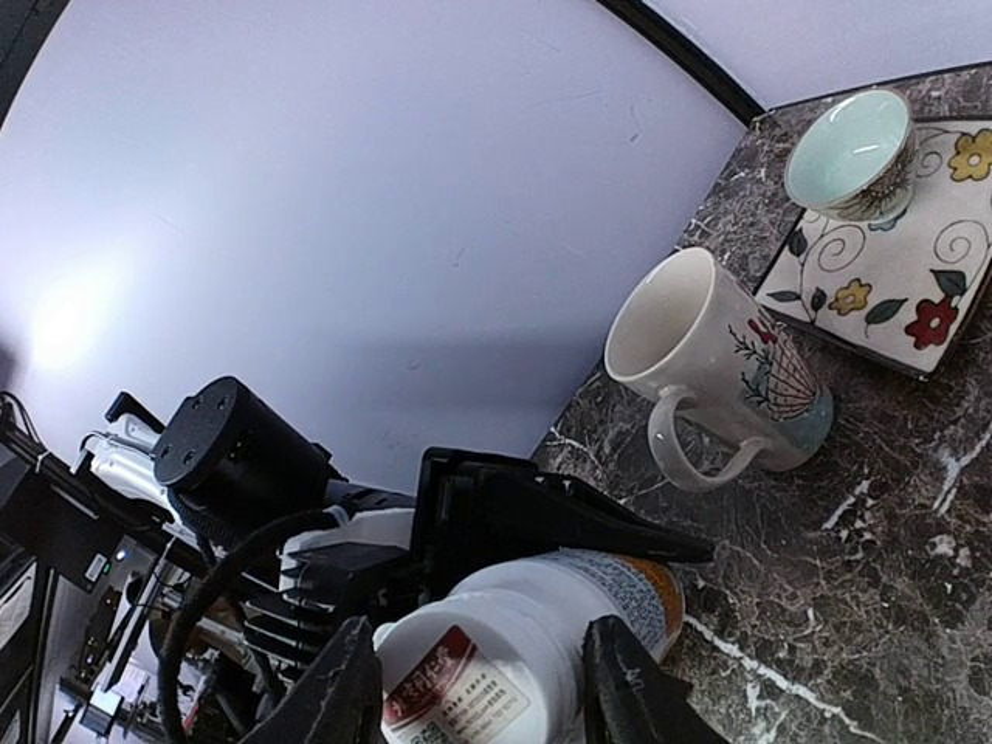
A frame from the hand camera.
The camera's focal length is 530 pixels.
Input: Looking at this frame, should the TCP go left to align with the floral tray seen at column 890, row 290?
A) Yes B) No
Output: B)
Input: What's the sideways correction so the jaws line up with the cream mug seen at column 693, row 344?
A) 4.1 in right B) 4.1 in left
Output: A)
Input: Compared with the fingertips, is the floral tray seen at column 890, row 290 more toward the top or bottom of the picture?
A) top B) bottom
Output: A)
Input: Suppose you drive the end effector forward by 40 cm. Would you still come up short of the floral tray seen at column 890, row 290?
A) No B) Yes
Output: A)
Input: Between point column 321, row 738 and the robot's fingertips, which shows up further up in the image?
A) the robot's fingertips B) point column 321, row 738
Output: A)
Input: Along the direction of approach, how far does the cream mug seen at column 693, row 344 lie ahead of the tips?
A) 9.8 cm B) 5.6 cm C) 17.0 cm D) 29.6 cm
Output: C)
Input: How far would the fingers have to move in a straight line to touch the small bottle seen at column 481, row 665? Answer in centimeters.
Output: 1.0 cm
